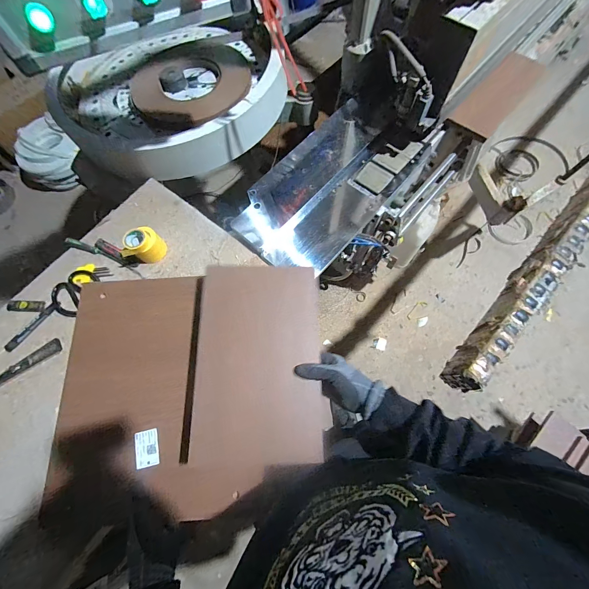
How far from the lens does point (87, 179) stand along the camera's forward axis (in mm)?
854

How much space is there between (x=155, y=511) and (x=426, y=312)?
4.931ft

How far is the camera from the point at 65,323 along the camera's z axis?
640 millimetres

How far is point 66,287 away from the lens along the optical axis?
2.139 feet

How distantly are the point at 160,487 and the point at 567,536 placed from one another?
541mm

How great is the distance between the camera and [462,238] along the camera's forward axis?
1.731 meters

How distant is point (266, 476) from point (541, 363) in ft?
5.525

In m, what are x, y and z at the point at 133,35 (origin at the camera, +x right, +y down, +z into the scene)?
(-0.245, -0.394, 0.440)

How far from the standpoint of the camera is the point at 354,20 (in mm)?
660

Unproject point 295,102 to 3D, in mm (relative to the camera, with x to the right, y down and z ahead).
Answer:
(4, -580, 873)

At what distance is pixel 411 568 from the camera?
21.1 centimetres

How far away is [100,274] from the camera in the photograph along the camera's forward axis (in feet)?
2.179

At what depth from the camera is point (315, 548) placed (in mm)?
282

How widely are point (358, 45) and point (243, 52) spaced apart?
40.5 centimetres

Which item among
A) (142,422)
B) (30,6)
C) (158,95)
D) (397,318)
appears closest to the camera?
(30,6)

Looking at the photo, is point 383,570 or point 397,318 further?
point 397,318

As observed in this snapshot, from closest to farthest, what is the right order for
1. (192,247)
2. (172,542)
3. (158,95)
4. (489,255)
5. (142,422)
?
1. (172,542)
2. (142,422)
3. (192,247)
4. (158,95)
5. (489,255)

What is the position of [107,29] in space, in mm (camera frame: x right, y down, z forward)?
(-272, -386, 421)

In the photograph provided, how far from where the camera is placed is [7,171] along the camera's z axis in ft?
5.933

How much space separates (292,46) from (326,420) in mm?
2787

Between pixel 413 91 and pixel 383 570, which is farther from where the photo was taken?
pixel 413 91

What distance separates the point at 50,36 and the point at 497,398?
1947 mm

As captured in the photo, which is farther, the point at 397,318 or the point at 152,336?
the point at 397,318
